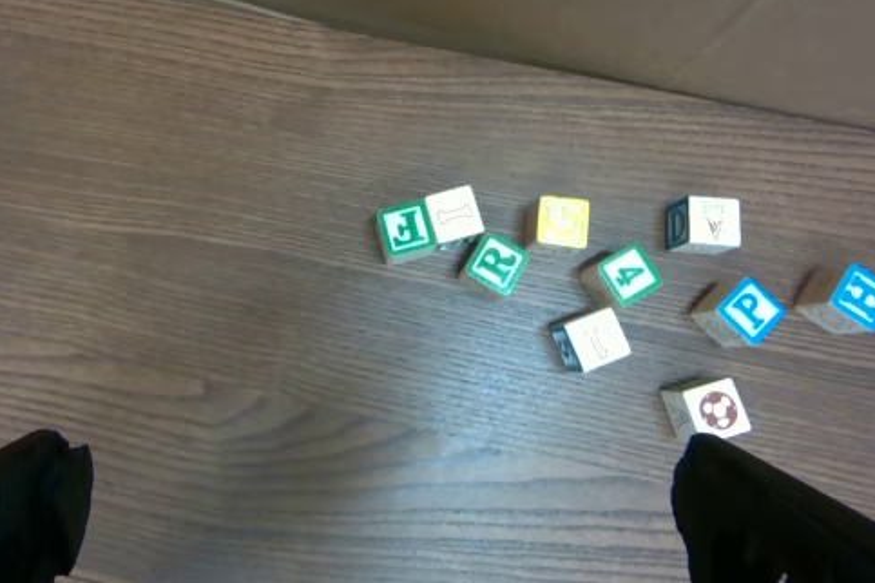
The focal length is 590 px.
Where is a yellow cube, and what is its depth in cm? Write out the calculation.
Location: (558, 214)
Edges: (528, 221), (587, 221)
Size in pixels = 587 − 528 = 59 px
Real size ≈ 3.5 cm
Distance = focal length × real size / size in pixels = 590 × 3.5 / 59 = 35.0 cm
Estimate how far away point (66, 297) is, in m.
0.38
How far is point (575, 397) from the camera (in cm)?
36.6
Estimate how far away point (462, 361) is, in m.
0.37
